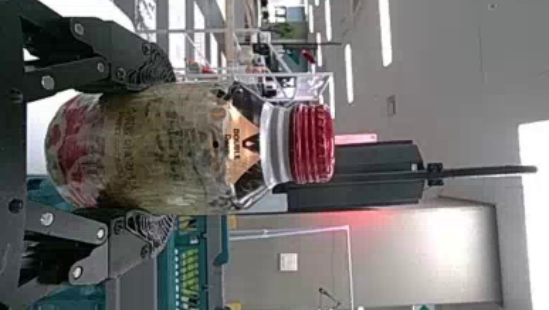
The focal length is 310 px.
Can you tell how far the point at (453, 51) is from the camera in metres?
Around 2.80 m

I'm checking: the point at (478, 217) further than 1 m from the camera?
Yep

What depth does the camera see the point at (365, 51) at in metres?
Around 5.35 m

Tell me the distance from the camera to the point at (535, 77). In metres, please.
Around 1.88 m

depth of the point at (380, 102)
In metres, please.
Around 4.62 m

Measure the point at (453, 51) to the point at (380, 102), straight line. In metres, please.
Around 1.82 m

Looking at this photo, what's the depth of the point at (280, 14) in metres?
Around 7.57 m

